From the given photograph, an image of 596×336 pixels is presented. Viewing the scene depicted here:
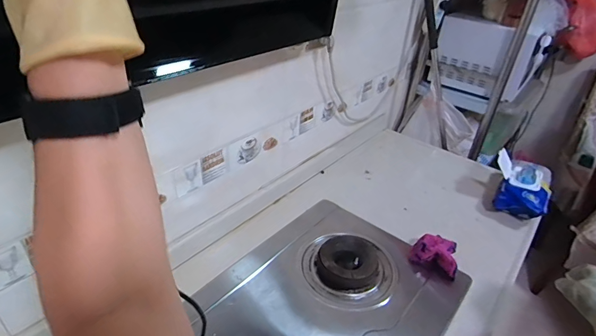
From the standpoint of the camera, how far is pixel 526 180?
1052mm

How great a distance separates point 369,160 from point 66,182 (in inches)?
43.18

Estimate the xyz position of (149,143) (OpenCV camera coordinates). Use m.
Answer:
(-0.277, -0.046, 0.687)

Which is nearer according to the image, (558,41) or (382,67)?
(382,67)

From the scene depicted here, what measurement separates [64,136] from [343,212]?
81.7 centimetres

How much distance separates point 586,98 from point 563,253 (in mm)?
857

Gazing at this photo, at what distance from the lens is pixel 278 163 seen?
1013 millimetres

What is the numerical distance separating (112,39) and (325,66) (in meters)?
0.837

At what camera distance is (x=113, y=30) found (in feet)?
0.701

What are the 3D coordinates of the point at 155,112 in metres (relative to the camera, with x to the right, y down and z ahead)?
(-0.261, -0.101, 0.681)

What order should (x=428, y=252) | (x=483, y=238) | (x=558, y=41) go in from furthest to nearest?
(x=558, y=41)
(x=483, y=238)
(x=428, y=252)

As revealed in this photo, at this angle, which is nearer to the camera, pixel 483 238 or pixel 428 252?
pixel 428 252

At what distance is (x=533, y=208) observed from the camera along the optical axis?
0.984 meters

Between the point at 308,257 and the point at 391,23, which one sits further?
the point at 391,23

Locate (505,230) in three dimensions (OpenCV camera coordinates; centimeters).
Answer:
(56.6, 17.0, 100.7)

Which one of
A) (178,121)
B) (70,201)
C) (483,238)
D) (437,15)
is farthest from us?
(437,15)

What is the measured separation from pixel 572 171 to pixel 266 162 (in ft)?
5.700

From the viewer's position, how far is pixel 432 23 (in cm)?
127.8

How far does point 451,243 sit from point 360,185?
12.61 inches

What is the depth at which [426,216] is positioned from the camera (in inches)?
40.57

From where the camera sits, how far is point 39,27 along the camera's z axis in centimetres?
19.8

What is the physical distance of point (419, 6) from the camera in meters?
1.309

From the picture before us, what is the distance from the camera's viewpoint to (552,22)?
1.347 meters
